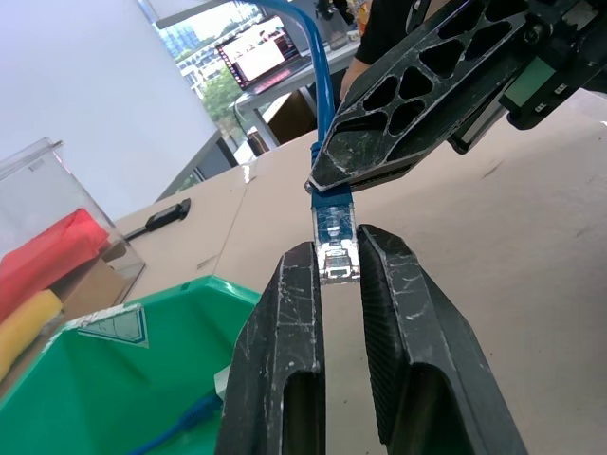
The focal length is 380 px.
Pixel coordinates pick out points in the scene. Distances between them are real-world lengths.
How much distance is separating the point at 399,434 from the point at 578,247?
0.192m

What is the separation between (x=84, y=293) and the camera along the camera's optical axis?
38.2 cm

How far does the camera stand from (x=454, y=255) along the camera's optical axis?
0.239 metres

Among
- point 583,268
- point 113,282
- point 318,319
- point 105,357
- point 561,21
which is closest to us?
point 318,319

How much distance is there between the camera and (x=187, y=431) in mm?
224

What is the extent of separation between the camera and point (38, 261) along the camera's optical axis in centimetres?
35.7

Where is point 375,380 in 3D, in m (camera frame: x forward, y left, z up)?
(0.073, -0.014, -0.030)

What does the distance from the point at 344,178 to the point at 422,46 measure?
41 millimetres

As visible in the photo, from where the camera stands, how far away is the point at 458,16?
99 millimetres

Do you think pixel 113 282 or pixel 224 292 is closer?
pixel 224 292

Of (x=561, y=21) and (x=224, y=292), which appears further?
(x=224, y=292)

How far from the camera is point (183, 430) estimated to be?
225 mm

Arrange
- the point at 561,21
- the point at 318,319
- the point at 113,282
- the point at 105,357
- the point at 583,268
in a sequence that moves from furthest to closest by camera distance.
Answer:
the point at 113,282 → the point at 105,357 → the point at 583,268 → the point at 561,21 → the point at 318,319

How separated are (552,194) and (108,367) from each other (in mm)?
314

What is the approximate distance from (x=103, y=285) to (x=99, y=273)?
0.049 ft

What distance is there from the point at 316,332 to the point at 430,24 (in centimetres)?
8.8

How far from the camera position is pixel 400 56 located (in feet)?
0.323

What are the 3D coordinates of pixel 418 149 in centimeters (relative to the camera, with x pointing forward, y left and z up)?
(9.4, -2.9, 2.0)

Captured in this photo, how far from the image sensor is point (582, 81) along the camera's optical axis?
0.096 meters

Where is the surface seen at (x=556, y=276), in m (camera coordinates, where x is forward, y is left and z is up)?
(0.194, -0.132, -0.025)

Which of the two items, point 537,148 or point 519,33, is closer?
point 519,33

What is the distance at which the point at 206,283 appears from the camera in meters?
0.212

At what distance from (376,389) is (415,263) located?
2.6 cm
